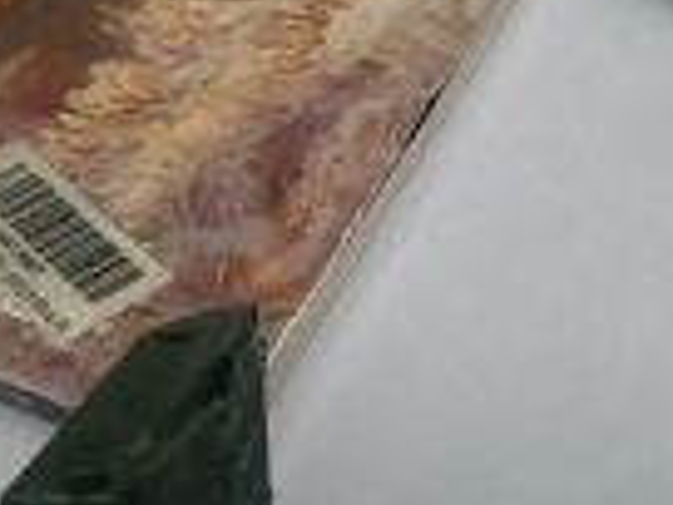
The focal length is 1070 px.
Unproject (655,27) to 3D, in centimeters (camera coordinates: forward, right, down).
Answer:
(20.8, 6.3, -4.4)

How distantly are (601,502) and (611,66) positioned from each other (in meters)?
0.093

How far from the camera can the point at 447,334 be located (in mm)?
159

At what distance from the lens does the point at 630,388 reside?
0.152 meters

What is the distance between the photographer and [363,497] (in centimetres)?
14.1

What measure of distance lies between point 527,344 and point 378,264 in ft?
0.088

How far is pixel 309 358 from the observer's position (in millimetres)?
157

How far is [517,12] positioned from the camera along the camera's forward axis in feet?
0.693

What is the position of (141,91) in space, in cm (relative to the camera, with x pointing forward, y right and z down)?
(18.0, -3.1, -2.6)

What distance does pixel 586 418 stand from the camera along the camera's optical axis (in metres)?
0.149

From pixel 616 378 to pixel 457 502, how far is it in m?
0.032

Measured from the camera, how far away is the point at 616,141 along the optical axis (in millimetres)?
187

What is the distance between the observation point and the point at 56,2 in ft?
0.635

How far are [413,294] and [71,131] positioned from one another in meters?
0.059

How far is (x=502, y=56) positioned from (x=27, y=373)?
0.106 m

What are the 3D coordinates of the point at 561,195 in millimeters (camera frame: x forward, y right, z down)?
(178, 38, -9)

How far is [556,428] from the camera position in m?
0.148
